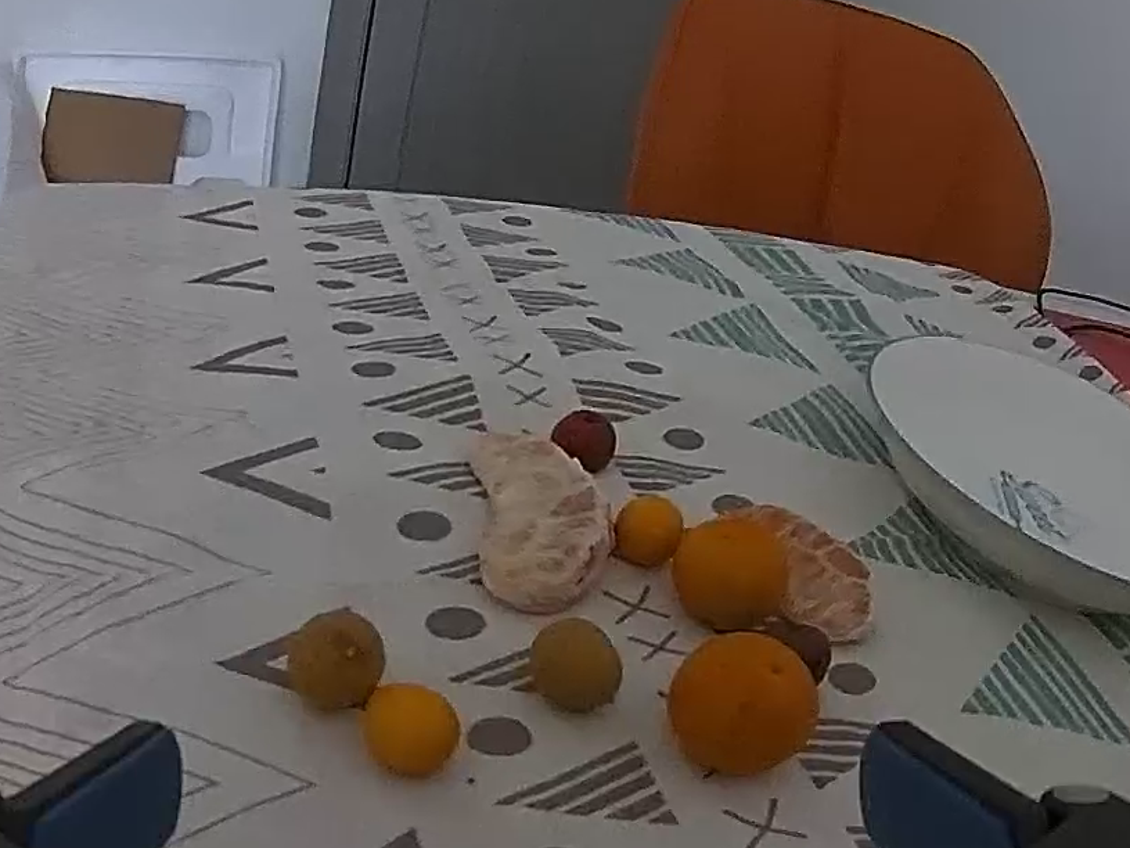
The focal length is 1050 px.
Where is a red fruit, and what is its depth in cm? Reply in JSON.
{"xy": [578, 433], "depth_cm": 37.9}
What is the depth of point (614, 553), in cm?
34.6
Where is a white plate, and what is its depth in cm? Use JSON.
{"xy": [1032, 464], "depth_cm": 45.3}
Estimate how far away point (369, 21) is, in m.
1.56
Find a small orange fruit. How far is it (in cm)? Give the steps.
Pixel: (740, 701)
Edges: (676, 735), (806, 670)
Span in pixels = sqrt((806 - 676)^2 + (735 - 670)^2) = 145 px
Actual span: about 3.9 cm
Depth = focal length * actual span / span in pixels = 1050 * 3.9 / 145 = 28.2 cm
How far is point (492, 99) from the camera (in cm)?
168.0
